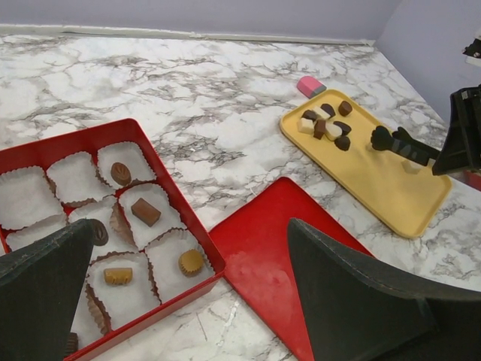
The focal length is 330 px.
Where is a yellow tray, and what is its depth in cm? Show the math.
Location: (402, 195)
Edges: (300, 106), (434, 214)
Size in the image = √((434 − 300)² + (214 − 106)²) = 172 px
Actual size ≈ 31.1 cm
Distance = focal length × actual size ÷ size in the image = 330 × 31.1 ÷ 172 = 59.7 cm
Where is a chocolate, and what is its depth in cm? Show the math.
Location: (143, 210)
Edges: (134, 203), (156, 220)
Size in the image = √((156 − 134)² + (220 − 203)²) = 28 px
Actual size ≈ 3.7 cm
Distance = focal length × actual size ÷ size in the image = 330 × 3.7 ÷ 28 = 43.6 cm
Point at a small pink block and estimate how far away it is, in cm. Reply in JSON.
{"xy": [309, 86], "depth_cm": 68.0}
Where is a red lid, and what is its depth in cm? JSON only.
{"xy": [249, 235], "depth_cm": 45.9}
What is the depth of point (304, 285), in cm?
12.4
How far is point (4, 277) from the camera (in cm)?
8.2
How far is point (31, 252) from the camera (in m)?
0.10
